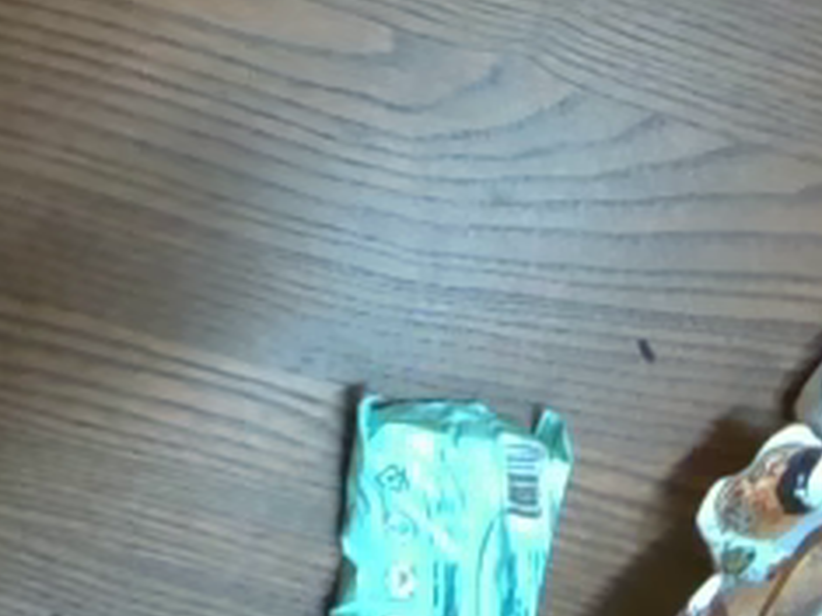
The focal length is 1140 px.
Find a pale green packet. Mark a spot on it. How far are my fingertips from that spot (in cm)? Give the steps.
Where the fingertips would meet: pixel (350, 560), depth ≈ 9.5 cm
Pale green packet: pixel (452, 474), depth ≈ 36.9 cm
Forward = object depth - fingertip depth = 36.9 - 9.5 = 27.4 cm
Right of the fingertips ≈ 3.0 cm
Down from the fingertips ≈ 6.9 cm
Total distance = √(forward² + right² + down²) = √(27.4² + 3.0² + 6.9²) = 28.4 cm
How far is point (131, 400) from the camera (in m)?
0.379
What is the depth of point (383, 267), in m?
0.393
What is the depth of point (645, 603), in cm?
40.4
